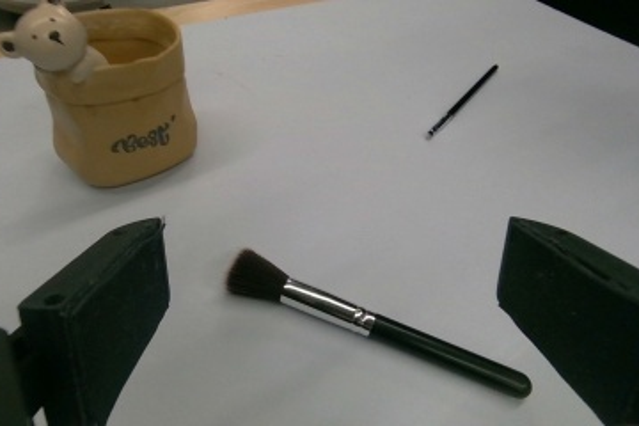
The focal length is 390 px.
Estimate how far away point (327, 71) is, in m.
0.344
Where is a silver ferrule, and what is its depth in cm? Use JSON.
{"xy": [304, 297], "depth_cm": 18.9}
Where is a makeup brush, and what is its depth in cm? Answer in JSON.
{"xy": [258, 279], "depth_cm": 19.0}
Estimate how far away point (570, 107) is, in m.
0.336
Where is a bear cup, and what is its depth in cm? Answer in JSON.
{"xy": [125, 119], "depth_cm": 20.5}
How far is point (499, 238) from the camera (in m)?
0.233
